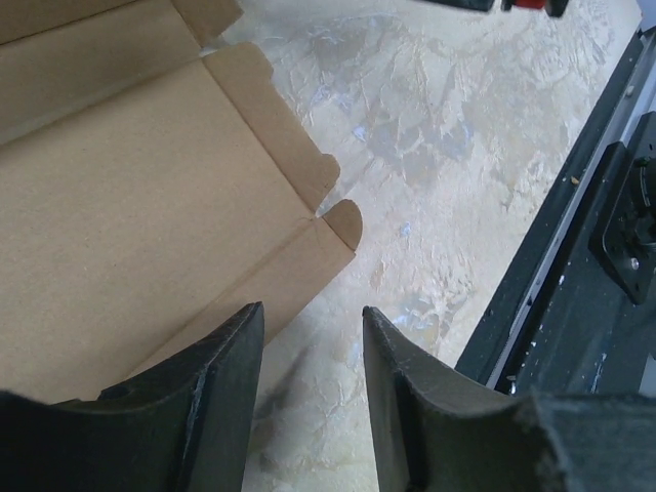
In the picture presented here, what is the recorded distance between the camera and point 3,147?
0.120 m

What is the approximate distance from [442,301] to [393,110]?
10.6 centimetres

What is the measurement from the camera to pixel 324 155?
0.183 metres

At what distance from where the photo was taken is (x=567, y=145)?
310mm

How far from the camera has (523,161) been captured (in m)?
0.273

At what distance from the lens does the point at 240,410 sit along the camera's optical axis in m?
0.107

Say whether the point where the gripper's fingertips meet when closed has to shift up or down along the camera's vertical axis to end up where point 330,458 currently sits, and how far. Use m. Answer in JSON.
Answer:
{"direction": "down", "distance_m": 0.062}

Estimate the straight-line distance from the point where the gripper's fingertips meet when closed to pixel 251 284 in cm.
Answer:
2.6

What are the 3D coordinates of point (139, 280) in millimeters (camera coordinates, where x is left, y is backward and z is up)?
(65, -133, -10)

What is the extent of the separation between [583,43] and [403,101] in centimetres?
24.8

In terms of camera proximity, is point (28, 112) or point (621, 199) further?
point (621, 199)

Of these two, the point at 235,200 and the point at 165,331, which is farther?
the point at 235,200

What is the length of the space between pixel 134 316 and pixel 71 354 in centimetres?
2.0

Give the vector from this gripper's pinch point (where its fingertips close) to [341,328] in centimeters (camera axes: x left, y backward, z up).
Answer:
(-1.1, -2.9, -1.1)

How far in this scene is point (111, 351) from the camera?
12.5cm

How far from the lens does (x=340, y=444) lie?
16.8 cm

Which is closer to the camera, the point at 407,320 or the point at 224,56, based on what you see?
the point at 224,56

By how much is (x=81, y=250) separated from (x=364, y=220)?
0.383 feet

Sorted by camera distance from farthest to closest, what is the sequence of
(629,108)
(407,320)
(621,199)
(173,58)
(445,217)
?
1. (629,108)
2. (621,199)
3. (445,217)
4. (407,320)
5. (173,58)

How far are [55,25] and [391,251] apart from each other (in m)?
0.158

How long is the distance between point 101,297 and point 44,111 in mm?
62

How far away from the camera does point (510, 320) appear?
0.244 m

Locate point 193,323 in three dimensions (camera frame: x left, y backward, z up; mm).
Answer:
(49, -139, -26)

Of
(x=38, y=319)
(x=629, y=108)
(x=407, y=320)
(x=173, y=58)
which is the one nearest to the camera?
(x=38, y=319)

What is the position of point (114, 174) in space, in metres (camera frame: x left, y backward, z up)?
(0.075, -0.134, 0.025)

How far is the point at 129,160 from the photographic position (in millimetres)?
137

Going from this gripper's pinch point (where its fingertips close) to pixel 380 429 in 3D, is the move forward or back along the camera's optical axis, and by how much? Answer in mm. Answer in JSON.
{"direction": "back", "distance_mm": 53}
